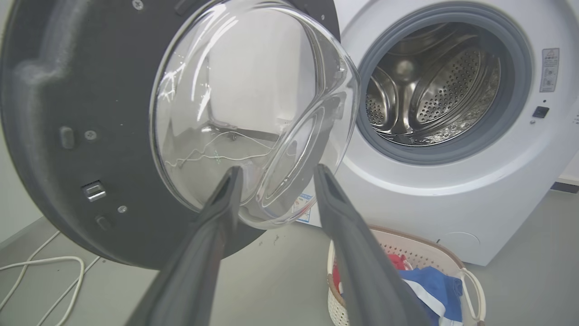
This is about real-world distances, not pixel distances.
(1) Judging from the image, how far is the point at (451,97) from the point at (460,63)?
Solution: ~116 millimetres
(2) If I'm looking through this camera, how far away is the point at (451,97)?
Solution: ~788 millimetres
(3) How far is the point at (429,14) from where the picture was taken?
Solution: ~405 millimetres
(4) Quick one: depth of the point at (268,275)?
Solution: ~619 millimetres
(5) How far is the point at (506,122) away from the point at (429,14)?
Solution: ~283 millimetres
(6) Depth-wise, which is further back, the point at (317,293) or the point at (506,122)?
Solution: the point at (317,293)
